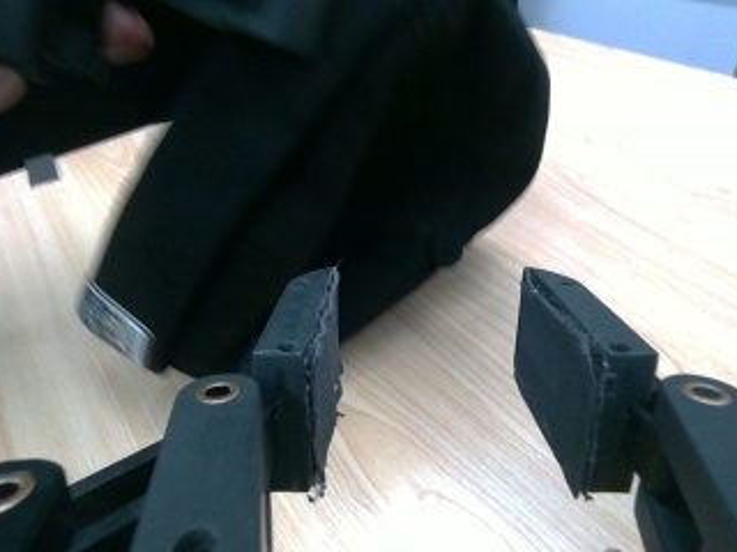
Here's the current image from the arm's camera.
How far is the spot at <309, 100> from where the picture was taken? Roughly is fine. 16 cm
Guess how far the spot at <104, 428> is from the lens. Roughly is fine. 22 cm
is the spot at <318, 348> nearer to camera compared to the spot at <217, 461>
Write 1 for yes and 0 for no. 0
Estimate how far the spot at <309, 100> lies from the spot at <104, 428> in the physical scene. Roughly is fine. 17 cm
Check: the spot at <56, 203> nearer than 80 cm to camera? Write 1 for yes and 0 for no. 1
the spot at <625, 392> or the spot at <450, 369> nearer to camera the spot at <625, 392>
